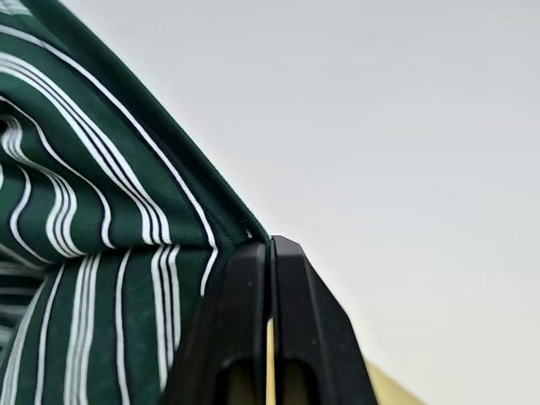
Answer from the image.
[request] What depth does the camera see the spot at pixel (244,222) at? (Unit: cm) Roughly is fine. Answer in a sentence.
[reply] Measured from the camera, the spot at pixel (244,222) is 9 centimeters away.
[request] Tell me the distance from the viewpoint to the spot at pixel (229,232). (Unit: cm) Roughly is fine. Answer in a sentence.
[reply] Relative to the camera, the spot at pixel (229,232) sits at a depth of 9 centimeters.
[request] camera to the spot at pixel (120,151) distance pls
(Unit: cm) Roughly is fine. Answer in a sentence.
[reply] Measured from the camera, the spot at pixel (120,151) is 10 centimeters away.
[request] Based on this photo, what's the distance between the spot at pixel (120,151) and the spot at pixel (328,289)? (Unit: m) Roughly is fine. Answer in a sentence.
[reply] Taking depth into account, the spot at pixel (120,151) and the spot at pixel (328,289) are 0.09 meters apart.
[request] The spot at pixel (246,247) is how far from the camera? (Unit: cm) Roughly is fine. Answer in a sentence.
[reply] The spot at pixel (246,247) lies at roughly 8 centimeters from the camera.
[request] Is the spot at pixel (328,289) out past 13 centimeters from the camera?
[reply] No.
